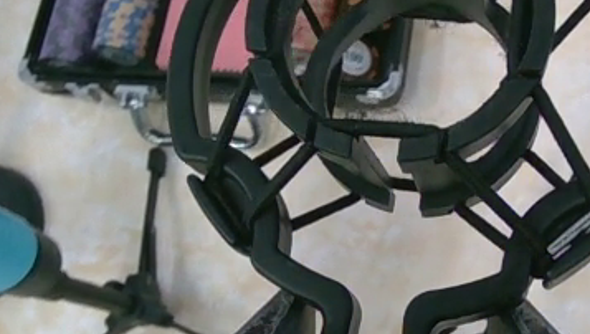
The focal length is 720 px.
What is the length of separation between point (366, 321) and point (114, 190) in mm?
223

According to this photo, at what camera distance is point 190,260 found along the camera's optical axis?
0.533m

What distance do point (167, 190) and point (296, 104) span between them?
44.4 cm

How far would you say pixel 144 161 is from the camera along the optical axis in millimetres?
573

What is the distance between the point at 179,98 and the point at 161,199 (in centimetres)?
42.2

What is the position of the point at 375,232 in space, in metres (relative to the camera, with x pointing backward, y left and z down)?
(-0.492, -0.057, 0.045)

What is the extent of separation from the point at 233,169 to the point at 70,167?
485 millimetres

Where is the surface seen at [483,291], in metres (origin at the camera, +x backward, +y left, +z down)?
(-0.122, -0.033, 0.022)

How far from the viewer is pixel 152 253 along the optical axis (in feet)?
1.717

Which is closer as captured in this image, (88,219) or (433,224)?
(433,224)

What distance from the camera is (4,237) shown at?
286 millimetres

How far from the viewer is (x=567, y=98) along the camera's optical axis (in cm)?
47.5

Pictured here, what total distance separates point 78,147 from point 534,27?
52.5 cm

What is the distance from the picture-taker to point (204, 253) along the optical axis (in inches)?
20.91

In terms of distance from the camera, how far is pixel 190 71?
5.67 inches

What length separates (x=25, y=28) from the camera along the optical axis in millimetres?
656

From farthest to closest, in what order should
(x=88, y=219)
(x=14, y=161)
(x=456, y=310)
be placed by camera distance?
1. (x=14, y=161)
2. (x=88, y=219)
3. (x=456, y=310)

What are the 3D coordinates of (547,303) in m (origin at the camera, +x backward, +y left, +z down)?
(-0.436, -0.161, 0.087)

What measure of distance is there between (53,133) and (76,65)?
0.066 metres

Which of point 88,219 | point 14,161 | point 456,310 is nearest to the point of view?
point 456,310

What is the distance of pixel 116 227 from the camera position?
0.562m

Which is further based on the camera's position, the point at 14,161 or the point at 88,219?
the point at 14,161

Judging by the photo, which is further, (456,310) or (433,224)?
(433,224)
